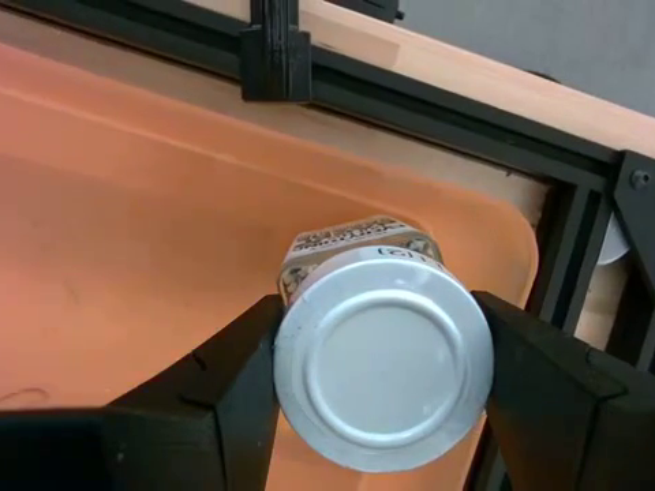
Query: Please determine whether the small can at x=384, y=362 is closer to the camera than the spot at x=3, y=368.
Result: Yes.
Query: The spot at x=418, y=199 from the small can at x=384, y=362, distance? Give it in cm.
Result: Roughly 11.8 centimetres in a straight line.
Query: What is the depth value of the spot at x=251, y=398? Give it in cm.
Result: Looks like 7.5 centimetres.
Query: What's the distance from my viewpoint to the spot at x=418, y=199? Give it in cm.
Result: I'd estimate 19.6 centimetres.
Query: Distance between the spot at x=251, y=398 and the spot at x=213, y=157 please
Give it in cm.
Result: The distance is about 13.3 centimetres.
